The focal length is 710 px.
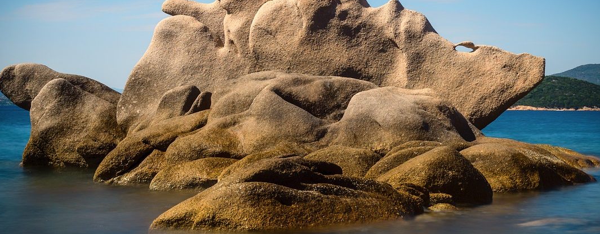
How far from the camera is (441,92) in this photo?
18.5 meters

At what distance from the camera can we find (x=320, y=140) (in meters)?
15.2

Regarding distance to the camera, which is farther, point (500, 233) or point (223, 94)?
point (223, 94)

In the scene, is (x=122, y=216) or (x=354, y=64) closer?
(x=122, y=216)

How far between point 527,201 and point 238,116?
21.5 feet

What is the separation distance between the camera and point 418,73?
18598 millimetres

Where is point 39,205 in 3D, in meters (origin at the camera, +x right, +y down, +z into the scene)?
(-4.71, 1.61, 12.87)

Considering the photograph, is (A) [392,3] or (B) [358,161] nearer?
(B) [358,161]

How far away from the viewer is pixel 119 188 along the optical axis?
47.3 feet

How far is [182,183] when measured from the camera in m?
13.7

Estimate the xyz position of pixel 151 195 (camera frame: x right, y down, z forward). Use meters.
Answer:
(-2.77, 1.47, 13.25)

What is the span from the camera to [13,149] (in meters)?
26.7

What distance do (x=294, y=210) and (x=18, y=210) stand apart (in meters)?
5.62

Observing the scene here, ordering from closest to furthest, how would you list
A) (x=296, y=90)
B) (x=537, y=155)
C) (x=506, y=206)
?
(x=506, y=206) → (x=537, y=155) → (x=296, y=90)

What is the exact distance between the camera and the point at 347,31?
18.9 metres

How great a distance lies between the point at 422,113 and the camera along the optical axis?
1552cm

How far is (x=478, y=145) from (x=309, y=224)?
561 centimetres

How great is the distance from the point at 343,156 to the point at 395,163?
1051 millimetres

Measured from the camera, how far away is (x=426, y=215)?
10.8m

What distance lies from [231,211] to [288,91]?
7390mm

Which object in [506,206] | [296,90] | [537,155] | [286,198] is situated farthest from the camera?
[296,90]

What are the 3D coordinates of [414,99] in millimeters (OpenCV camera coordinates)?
(2665, -399, 16301)

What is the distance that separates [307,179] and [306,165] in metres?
0.61
